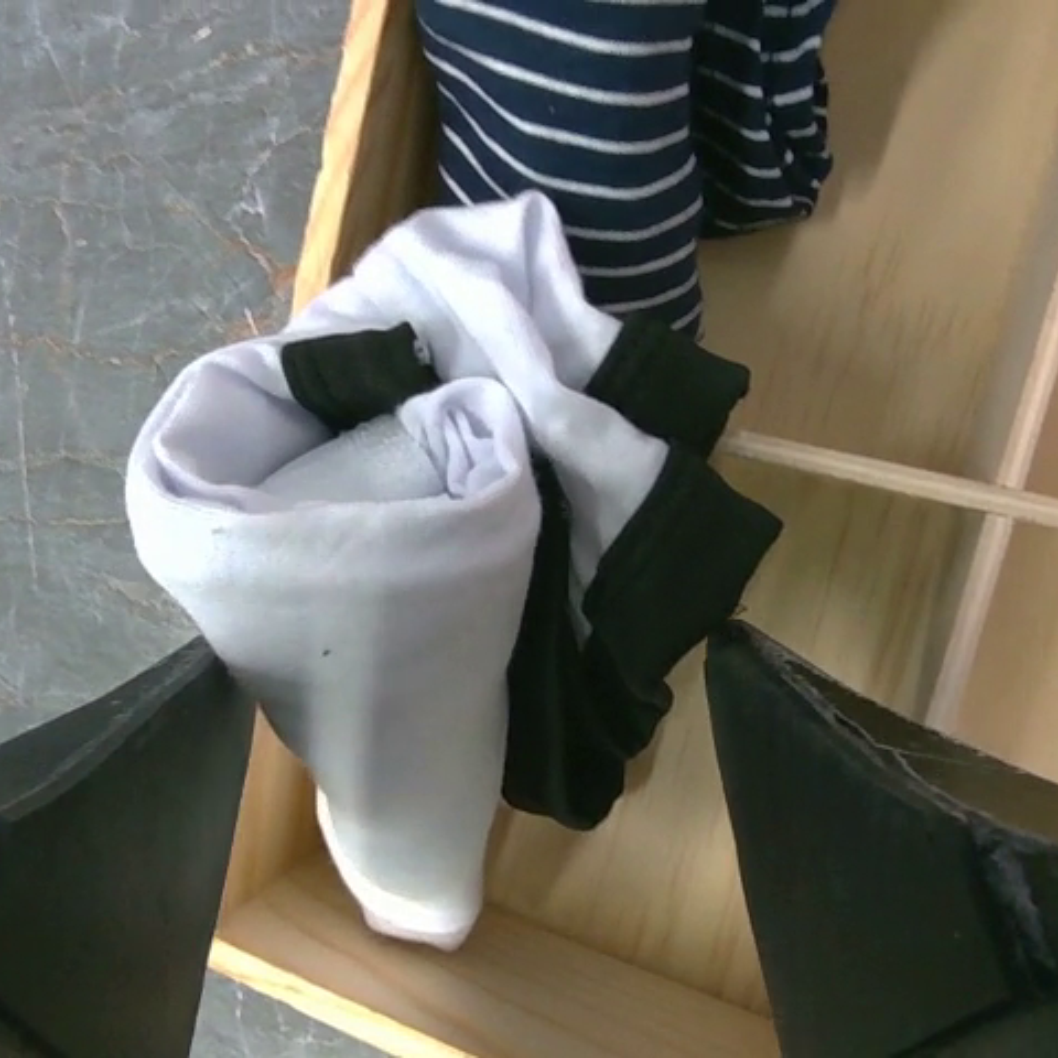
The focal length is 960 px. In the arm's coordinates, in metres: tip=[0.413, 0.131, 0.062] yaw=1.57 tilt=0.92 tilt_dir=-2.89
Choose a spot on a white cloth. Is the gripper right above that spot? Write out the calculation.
White cloth: pixel (336, 549)
Going straight down, the gripper lands at: (481, 639)
Error right in the image: about -0.006 m
Error up in the image: about 0.015 m
Image right, in the arm's axes = (cos(yaw), sin(yaw)) = (cos(1.57), sin(1.57)) = (0.001, 1.000)
Image up, in the arm's axes = (-sin(yaw), cos(yaw)) = (-1.000, 0.001)
Move = error right * image right + error up * image up = -0.006 * (0.001, 1.000) + 0.015 * (-1.000, 0.001) = (-0.015, -0.006) m
New position = tip + move = (0.413, 0.131) + (-0.015, -0.006) = (0.398, 0.125) m
Length of the move = sqrt((-0.015)^2 + (-0.006)^2) = 0.016 m
Lined up (within 0.02 m)? 0.016 < 0.02, so yes
